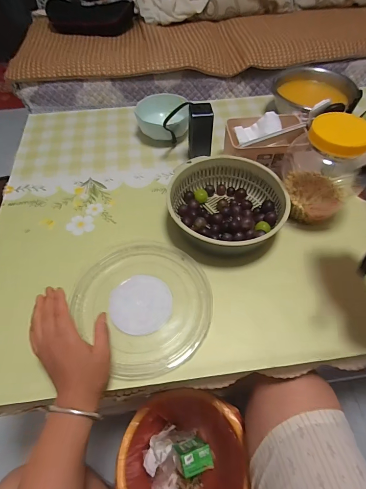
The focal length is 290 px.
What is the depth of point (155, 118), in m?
0.707
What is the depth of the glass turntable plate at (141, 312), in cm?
50.4
